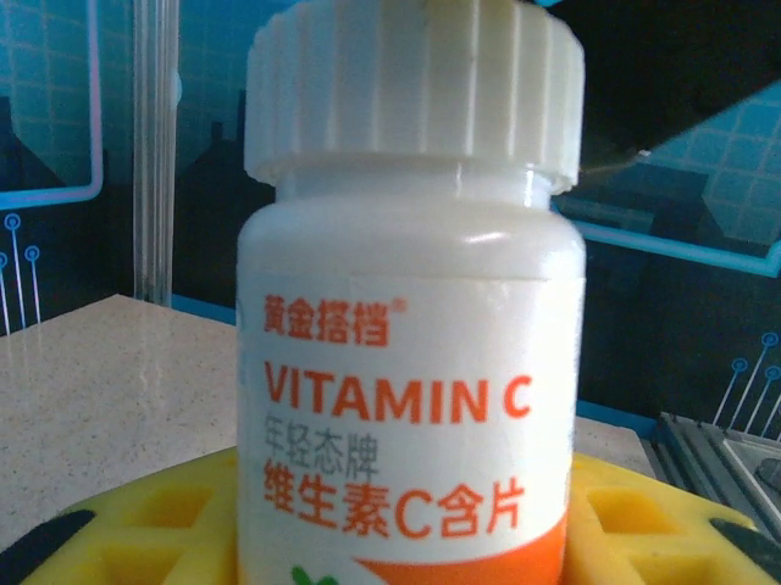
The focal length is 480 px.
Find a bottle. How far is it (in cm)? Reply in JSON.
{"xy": [410, 301], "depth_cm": 4.7}
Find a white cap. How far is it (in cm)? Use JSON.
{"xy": [446, 79], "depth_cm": 4.5}
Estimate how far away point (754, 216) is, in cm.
51.7
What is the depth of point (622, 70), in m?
0.106
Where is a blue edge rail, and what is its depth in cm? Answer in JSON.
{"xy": [643, 425], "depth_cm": 59.7}
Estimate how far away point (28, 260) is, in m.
0.530
